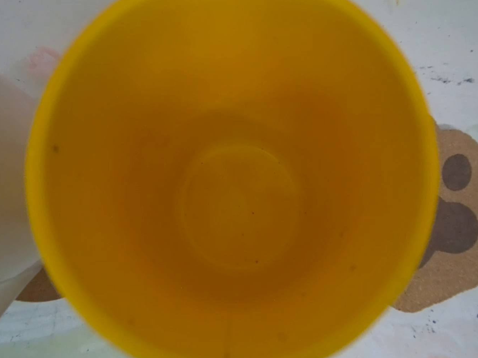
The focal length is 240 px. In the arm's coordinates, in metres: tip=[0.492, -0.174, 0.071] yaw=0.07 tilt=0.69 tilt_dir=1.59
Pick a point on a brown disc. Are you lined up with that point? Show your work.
Brown disc: at (36, 292)
Where the gripper would land if lowered vertically: (244, 322)
Offset right in the image ≈ -0.115 m
Offset up in the image ≈ 0.003 m
Image right, in the arm's axes = (cos(yaw), sin(yaw)) = (cos(0.07), sin(0.07)) = (0.998, 0.070)
Image up, in the arm's axes = (-sin(yaw), cos(yaw)) = (-0.070, 0.998)
Move = offset right × image right + offset up × image up = -0.115 × (0.998, 0.070) + 0.003 × (-0.070, 0.998) = (-0.115, -0.005) m
New position = tip + move = (0.492, -0.174) + (-0.115, -0.005) = (0.377, -0.179) m
Distance to move = √((-0.115)² + (-0.005)²) = 0.115 m
Lined up (within 0.02 m)? 0.115 ≥ 0.02, so no
